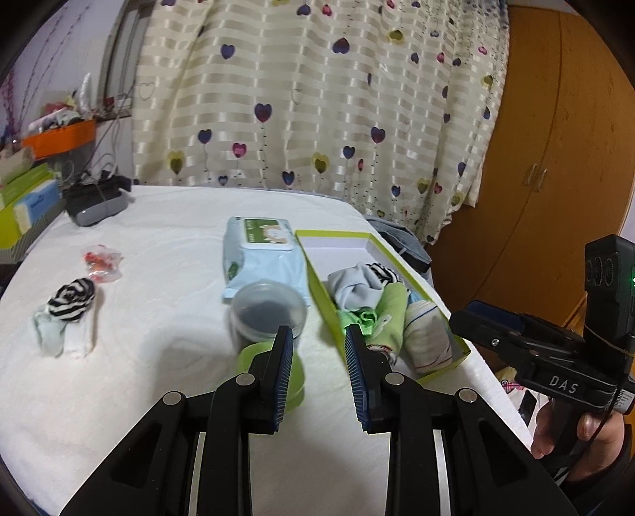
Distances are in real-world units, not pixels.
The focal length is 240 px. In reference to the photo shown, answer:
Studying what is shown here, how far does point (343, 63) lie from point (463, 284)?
1014mm

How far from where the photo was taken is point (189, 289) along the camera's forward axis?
0.916 feet

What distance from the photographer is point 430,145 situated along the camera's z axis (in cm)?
83.0

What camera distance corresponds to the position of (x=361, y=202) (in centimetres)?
97.8

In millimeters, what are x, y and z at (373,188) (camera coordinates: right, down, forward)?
(231, -330, 949)

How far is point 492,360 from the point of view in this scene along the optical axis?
0.794 meters

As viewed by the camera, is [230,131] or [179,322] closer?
[179,322]

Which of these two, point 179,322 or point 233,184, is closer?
point 179,322

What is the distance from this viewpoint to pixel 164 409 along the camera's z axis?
0.187 feet

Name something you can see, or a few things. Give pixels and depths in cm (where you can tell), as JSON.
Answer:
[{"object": "rolled striped sock", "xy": [72, 296]}, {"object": "small red-and-clear wrapper", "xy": [101, 264]}, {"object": "grey-blue cloth", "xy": [353, 288], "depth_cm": 26.1}, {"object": "white roll", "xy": [426, 337], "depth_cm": 23.5}, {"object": "green cup", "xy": [292, 391]}, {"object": "clear lidded jar", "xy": [268, 314]}]

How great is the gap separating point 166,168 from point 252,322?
2.080 ft

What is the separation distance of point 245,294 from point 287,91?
635 mm

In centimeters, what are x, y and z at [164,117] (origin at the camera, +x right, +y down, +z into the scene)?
(-41.8, -41.6, 47.7)

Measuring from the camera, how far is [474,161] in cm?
80.3

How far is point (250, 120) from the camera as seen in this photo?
0.636 m

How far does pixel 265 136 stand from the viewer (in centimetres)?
68.7

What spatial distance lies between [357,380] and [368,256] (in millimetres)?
371
